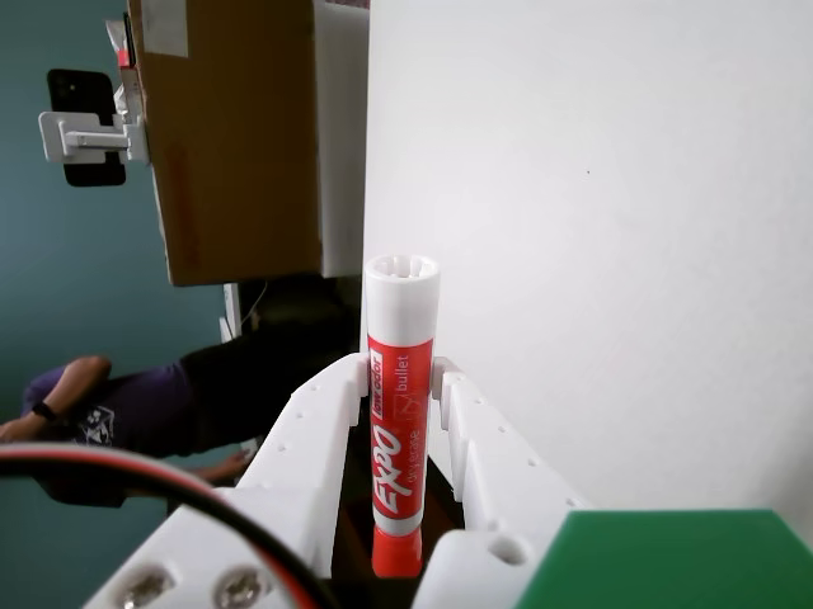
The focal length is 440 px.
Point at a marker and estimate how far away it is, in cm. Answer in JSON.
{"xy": [402, 284], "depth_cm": 12.2}
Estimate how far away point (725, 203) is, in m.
0.178
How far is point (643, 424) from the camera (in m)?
0.230
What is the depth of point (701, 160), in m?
0.183
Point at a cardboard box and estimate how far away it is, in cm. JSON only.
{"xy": [226, 70], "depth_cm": 61.7}
